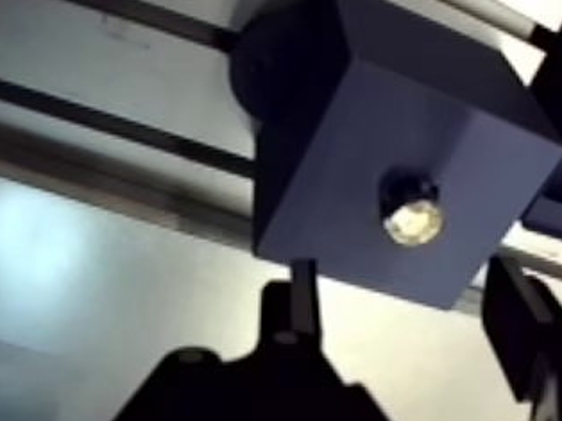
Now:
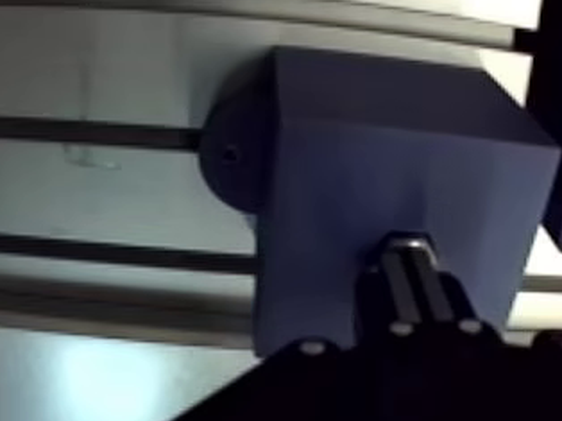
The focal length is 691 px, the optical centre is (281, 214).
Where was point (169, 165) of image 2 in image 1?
[197, 58]
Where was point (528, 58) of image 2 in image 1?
[542, 54]
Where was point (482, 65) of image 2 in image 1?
[501, 48]
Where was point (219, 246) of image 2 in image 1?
[220, 142]
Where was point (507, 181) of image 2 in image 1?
[514, 162]
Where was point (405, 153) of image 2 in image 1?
[442, 115]
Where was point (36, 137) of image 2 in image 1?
out of view
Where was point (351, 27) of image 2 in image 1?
out of view
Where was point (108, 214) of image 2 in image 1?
[123, 88]
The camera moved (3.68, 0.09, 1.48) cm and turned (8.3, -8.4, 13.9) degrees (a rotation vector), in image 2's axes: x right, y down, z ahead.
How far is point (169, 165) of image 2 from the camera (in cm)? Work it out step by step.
In image 1: (197, 58)
Lens distortion: small
Without the rotation = (197, 58) rotated by (-8.3, 8.4, -13.9) degrees = (277, 173)
Shift in x = 277 − 169 = 108 px
Pixels from centre = 277 − 281 = -4 px
Depth = (focal length × move right − pixels from centre × move ahead) / shift = (691 × 3.68 − (-4) × 1.48) / 108 = (2542.88 − (-5.92)) / 108 = 2548.8 / 108 = 23.6 cm
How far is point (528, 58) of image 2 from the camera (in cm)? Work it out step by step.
In image 1: (542, 54)
Lens distortion: too large to triangulate
Depth ≈ 22.8 cm
